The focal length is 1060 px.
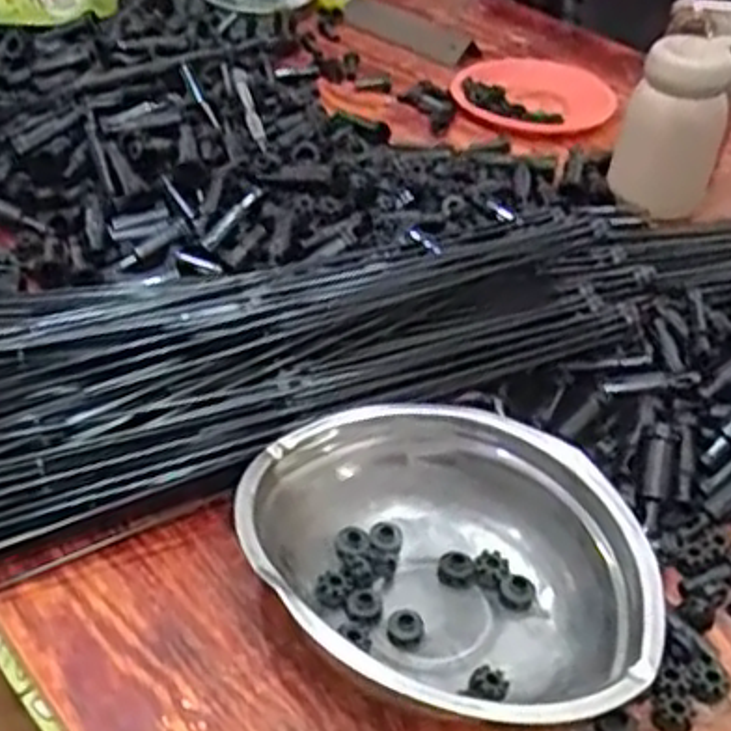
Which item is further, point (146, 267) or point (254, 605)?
point (146, 267)

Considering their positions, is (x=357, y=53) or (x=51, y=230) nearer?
(x=51, y=230)

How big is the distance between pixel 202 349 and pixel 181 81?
439mm

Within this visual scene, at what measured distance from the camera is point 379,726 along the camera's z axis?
1.688 ft

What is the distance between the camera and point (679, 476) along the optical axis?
632 millimetres

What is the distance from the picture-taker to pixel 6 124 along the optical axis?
0.952 m

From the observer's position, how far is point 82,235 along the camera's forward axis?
0.824 m

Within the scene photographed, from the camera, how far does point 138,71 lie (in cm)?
99.0

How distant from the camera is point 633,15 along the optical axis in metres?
1.472

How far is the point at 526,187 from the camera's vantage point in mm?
970

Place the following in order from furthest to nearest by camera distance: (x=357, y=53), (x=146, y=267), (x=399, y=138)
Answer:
(x=357, y=53) → (x=399, y=138) → (x=146, y=267)

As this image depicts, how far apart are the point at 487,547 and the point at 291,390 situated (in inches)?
5.76

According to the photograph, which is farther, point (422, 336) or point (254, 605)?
point (422, 336)

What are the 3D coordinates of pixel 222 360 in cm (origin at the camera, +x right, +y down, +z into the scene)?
(-8.6, -0.3, 63.1)

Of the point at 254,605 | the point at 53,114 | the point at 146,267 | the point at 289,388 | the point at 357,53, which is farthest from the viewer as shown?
the point at 357,53

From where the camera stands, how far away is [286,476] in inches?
23.41

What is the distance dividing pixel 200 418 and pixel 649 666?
0.916ft

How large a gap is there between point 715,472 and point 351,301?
0.794ft

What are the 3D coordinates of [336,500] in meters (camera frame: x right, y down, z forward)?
(-0.017, 0.077, 0.603)

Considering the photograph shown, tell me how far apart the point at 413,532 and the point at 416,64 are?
74.8 centimetres

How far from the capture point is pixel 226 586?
0.576 metres

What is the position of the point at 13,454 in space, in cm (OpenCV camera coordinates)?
(-19.9, 5.0, 58.5)

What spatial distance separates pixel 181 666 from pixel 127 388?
17.3 cm
